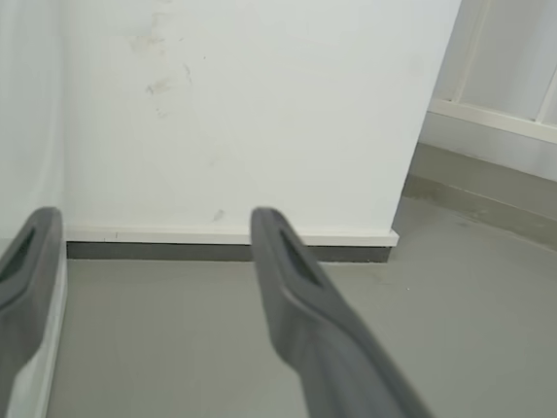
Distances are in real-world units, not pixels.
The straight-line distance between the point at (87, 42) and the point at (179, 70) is 0.166 meters.
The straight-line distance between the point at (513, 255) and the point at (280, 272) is 1.297 meters.
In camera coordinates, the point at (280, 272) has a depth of 0.097 meters.
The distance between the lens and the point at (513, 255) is 1.279 meters.
